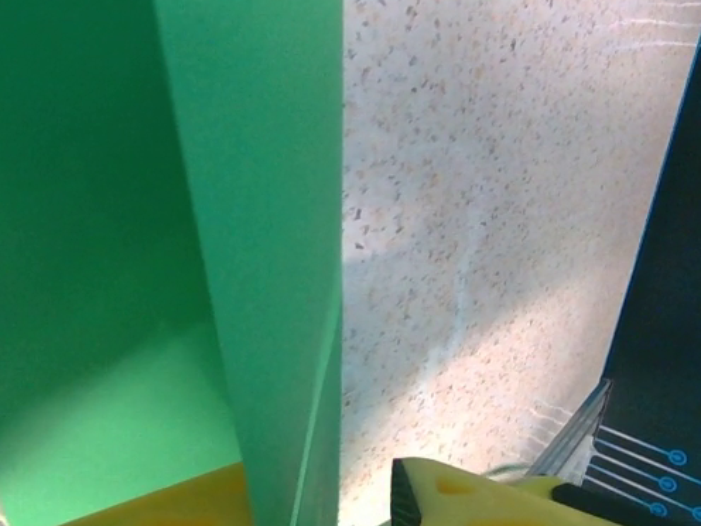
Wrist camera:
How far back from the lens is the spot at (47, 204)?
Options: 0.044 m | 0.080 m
0.080 m
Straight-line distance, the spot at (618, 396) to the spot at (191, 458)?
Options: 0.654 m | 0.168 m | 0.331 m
0.654 m
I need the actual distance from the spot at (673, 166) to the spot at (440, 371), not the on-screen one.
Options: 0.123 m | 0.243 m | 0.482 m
0.482 m
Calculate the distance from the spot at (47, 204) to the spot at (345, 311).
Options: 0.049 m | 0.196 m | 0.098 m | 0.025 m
0.098 m
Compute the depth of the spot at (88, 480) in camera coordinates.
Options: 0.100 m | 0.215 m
0.100 m
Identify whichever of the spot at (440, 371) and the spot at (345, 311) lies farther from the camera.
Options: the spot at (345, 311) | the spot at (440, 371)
the spot at (440, 371)
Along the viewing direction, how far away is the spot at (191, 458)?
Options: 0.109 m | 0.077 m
0.109 m
